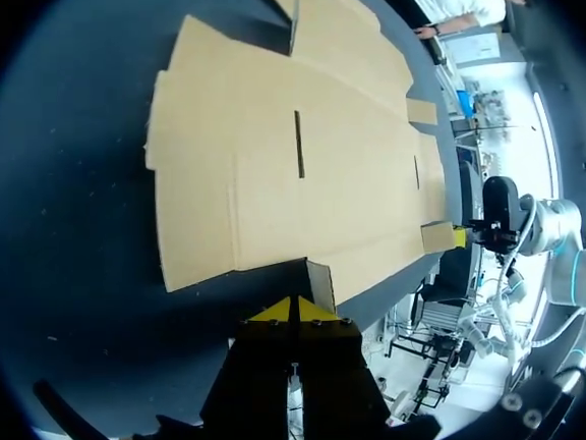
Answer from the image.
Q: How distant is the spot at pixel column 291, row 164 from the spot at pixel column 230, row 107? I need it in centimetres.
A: 4.8
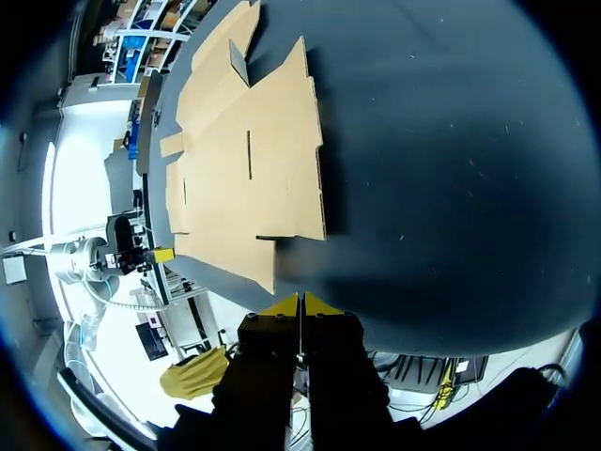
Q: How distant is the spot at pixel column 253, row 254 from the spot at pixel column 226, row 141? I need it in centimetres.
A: 11.8
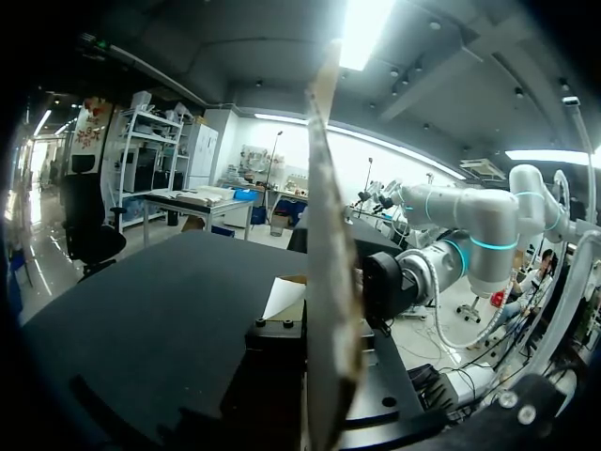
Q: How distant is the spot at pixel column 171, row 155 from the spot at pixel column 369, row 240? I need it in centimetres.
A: 333.2
